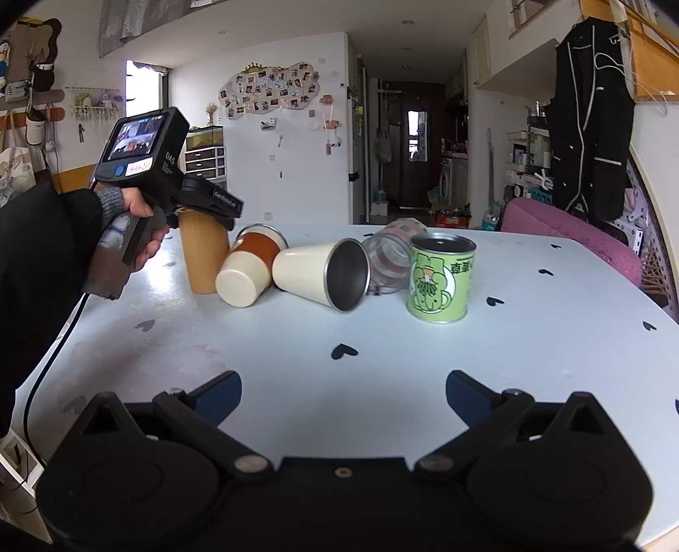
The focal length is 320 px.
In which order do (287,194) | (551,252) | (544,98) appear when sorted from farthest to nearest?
(287,194), (544,98), (551,252)

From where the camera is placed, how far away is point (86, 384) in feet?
0.77

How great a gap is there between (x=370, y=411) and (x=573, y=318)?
29.6 cm

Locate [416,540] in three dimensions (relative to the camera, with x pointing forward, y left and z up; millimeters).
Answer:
(39, -11, -40)

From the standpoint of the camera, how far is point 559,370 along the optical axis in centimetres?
24.8

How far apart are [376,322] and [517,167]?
5.810 feet

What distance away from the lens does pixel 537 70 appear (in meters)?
1.11

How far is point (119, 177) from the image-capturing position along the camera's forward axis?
0.670ft

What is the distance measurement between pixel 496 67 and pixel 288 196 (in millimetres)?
1932

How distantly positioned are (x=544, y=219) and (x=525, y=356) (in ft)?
2.66

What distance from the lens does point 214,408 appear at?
0.332 feet

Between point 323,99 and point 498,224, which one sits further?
point 323,99

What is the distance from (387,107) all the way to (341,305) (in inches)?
172.83

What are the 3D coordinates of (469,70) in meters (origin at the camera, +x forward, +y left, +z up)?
(2.032, -1.045, 1.902)

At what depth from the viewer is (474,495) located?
0.04 metres

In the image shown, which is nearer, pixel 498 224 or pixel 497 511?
pixel 497 511

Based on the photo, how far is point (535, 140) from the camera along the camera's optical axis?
127.2cm

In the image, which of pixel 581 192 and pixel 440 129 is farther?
pixel 440 129

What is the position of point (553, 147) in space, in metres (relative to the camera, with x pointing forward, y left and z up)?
(0.849, -0.732, 0.521)

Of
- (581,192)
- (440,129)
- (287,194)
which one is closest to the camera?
(581,192)

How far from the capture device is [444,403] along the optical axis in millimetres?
231

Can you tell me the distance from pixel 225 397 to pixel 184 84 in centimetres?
328.5

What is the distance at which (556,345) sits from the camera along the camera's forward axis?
28.5 centimetres
